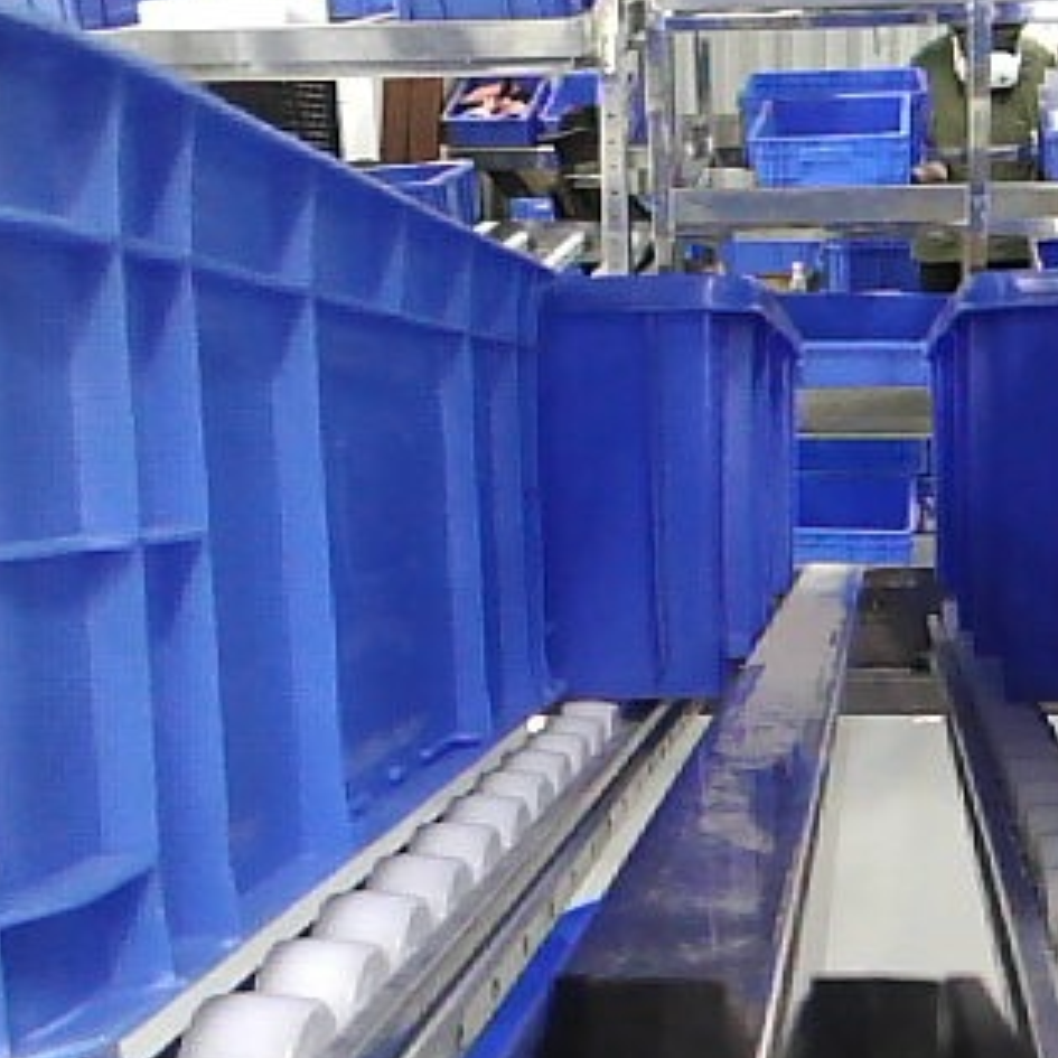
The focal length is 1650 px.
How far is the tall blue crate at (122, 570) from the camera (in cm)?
26.7
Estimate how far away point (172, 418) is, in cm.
29.4
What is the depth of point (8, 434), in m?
0.253
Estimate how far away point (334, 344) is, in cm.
38.5
